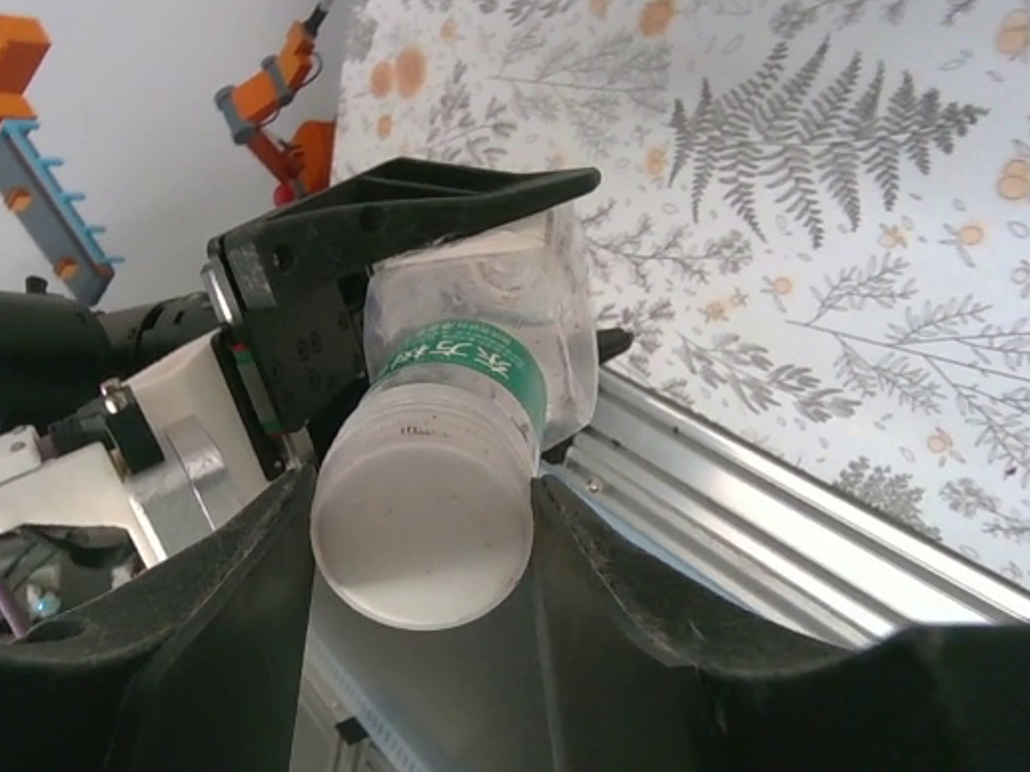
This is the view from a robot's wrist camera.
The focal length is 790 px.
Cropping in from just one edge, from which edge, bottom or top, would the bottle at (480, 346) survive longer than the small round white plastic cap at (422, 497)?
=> Bottom
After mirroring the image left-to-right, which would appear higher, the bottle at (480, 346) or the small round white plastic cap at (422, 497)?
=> The bottle
